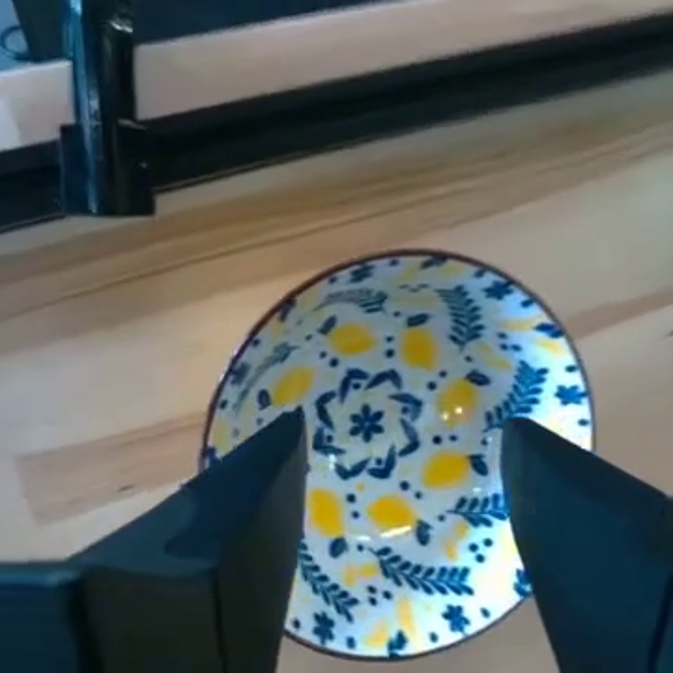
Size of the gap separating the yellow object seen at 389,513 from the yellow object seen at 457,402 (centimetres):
3.1
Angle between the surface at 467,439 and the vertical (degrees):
54
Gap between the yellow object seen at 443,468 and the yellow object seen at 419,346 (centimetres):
3.1
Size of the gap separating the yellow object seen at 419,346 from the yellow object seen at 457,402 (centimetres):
0.9
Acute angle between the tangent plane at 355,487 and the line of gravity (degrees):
66
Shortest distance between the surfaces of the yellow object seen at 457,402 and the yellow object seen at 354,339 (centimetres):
3.2
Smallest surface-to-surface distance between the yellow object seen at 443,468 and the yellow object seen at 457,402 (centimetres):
1.0
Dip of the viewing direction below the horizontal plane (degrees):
75
